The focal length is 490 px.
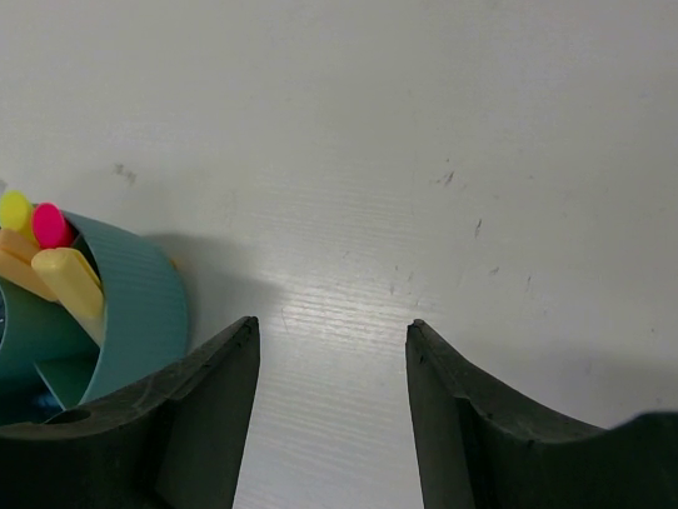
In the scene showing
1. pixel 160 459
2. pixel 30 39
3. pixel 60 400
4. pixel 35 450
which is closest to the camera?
pixel 35 450

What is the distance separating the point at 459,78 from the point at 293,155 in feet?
0.41

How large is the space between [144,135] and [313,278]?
0.19m

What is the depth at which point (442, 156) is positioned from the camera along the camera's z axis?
314 millimetres

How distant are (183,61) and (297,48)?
10.1 cm

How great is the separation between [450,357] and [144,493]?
0.07 meters

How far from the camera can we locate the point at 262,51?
1.231 feet

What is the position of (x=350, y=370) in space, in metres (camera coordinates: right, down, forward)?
(0.008, 0.075, 0.313)

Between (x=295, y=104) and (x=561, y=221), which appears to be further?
(x=295, y=104)

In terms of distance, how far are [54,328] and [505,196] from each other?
0.912 ft

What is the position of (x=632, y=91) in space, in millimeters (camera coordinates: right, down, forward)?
(171, -95, 281)

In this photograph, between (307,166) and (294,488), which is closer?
(294,488)

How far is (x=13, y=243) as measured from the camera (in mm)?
258

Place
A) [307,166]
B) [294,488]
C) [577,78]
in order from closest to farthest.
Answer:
[577,78] → [294,488] → [307,166]

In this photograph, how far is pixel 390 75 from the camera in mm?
336

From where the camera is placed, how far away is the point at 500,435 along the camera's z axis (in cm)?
6.1

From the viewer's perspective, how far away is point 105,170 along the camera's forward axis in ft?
1.35

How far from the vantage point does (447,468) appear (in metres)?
0.08

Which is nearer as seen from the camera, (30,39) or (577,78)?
(577,78)

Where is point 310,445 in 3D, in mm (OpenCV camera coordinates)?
(-18, 124, 314)

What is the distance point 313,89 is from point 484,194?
145mm

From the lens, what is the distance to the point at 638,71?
282 mm

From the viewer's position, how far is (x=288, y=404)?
1.063 feet
